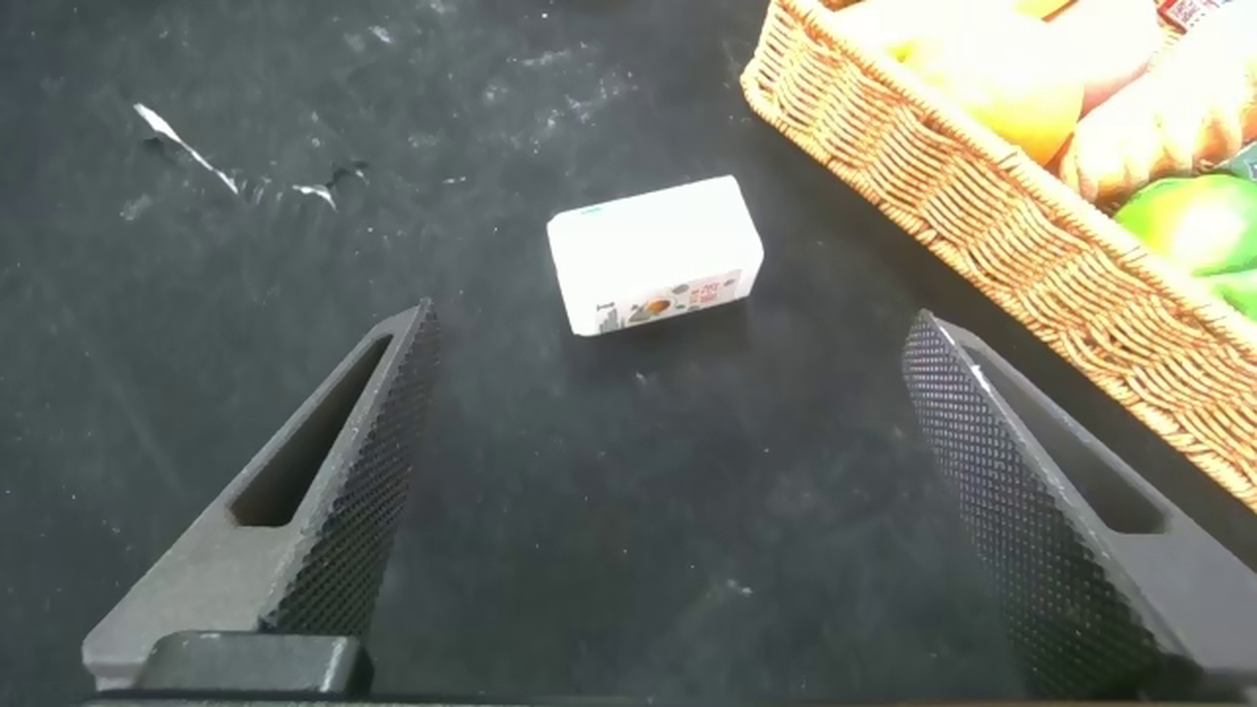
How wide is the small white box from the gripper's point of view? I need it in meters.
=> It's about 0.051 metres across.
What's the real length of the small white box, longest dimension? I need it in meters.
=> Probably 0.081 metres.
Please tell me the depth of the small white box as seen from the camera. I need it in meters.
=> Looks like 0.255 metres.
